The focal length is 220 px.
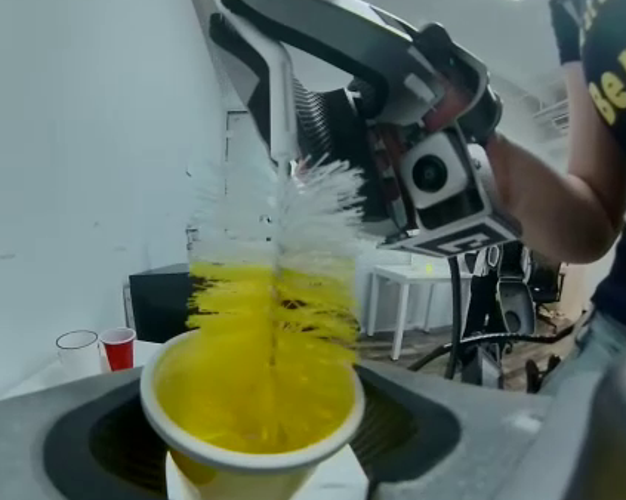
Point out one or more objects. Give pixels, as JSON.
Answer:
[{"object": "yellow cup", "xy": [249, 423]}]

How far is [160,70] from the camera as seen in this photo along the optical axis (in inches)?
26.17

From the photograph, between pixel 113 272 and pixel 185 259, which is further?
pixel 185 259

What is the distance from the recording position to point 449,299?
2.629 meters

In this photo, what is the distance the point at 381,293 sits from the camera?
2450mm

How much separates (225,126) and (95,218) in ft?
6.525

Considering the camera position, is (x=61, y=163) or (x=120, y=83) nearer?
(x=61, y=163)

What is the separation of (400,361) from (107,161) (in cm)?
243.1

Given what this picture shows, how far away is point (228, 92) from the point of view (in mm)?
1915

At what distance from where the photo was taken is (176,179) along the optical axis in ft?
3.184

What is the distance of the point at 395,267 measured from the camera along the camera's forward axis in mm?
2328

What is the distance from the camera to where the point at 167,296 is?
58.2cm

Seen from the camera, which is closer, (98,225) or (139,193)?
(98,225)

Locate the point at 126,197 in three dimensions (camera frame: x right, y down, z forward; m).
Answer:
(-0.599, -0.185, 0.561)

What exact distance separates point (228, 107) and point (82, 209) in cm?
209.3

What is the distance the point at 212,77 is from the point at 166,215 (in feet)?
4.640

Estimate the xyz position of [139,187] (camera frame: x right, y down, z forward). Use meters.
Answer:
(-0.613, -0.241, 0.638)

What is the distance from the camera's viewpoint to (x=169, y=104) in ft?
2.621
